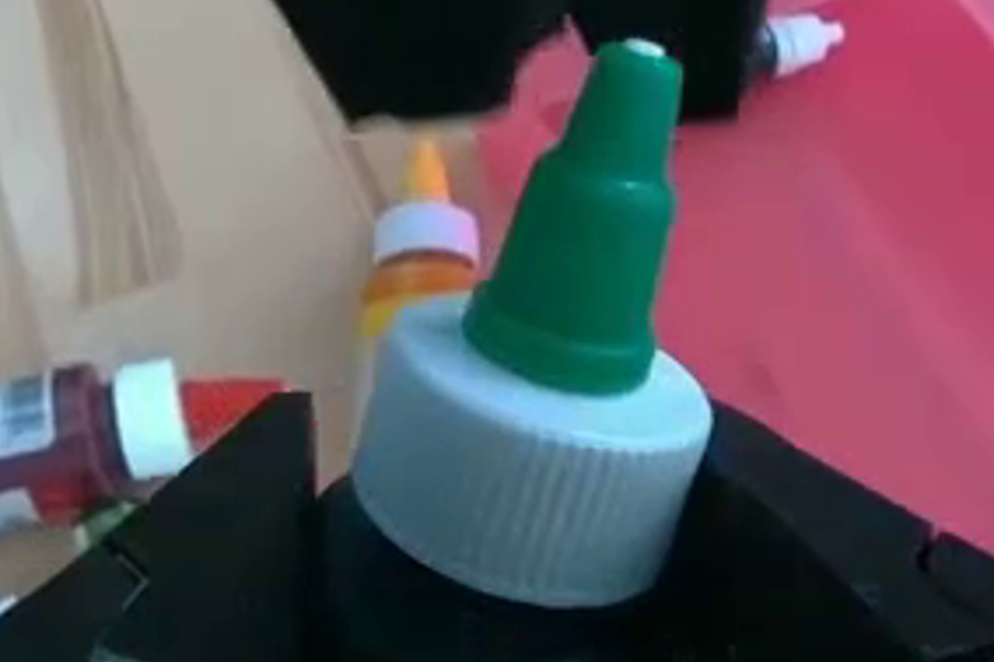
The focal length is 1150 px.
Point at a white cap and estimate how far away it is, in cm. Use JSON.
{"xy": [523, 478], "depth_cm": 8.3}
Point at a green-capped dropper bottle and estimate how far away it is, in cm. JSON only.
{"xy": [491, 646], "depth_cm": 8.5}
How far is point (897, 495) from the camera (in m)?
0.29
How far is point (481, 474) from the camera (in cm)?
8.4
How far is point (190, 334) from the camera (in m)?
0.31
